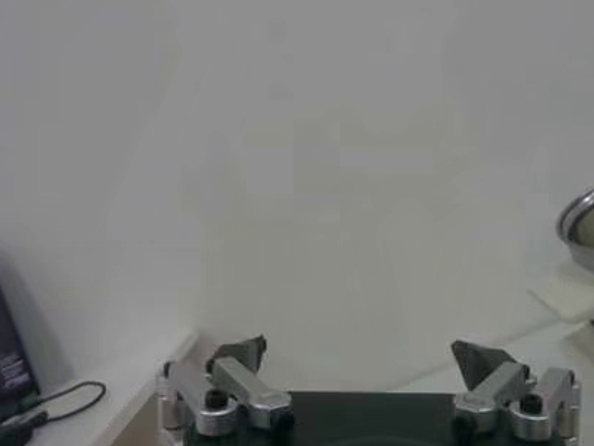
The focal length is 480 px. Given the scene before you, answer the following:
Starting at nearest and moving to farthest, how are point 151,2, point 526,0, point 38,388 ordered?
point 526,0 < point 151,2 < point 38,388

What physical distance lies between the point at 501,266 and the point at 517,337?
11.0cm

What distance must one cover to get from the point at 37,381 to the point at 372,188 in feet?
1.981

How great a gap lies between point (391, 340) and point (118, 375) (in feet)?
1.290

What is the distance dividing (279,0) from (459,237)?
42.2cm

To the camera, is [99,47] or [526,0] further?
[99,47]

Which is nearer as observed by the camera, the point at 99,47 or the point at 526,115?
the point at 526,115

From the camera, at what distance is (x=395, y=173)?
68.4 cm

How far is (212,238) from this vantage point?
74.4 centimetres

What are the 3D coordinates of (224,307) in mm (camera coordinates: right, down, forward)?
(-111, 131, 754)

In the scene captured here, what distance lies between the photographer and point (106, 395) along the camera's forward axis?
23.67 inches

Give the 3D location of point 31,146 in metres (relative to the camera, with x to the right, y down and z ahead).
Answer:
(-0.406, -0.117, 0.774)

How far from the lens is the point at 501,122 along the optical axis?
65.1 cm

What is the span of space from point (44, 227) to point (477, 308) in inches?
26.80

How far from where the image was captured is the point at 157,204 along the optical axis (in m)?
0.752

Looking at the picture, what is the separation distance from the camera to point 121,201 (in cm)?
76.2

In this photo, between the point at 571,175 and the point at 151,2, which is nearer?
the point at 571,175

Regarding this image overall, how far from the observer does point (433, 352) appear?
0.702m

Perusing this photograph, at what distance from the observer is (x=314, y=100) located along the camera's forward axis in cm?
69.3

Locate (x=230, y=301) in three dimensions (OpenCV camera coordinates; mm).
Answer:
(-102, 122, 751)

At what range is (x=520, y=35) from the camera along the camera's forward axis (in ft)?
2.075

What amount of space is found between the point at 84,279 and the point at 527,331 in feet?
2.259

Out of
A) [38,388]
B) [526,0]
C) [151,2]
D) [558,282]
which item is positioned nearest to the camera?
[558,282]
